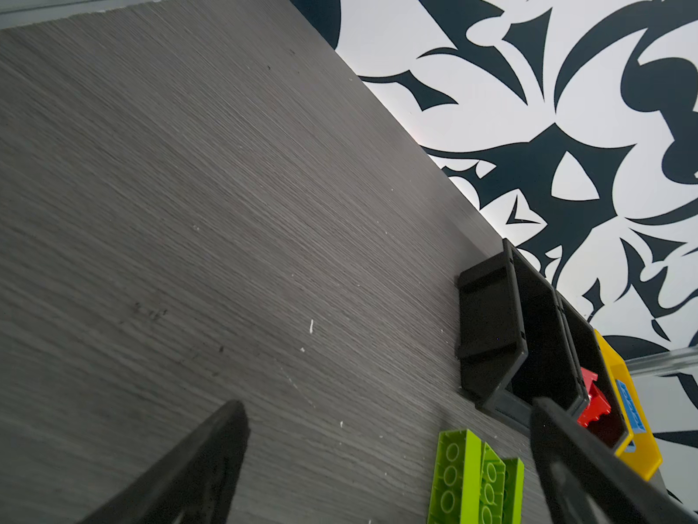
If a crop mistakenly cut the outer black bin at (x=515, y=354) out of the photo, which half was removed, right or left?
Right

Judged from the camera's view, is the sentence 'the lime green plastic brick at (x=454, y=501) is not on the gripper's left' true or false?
True

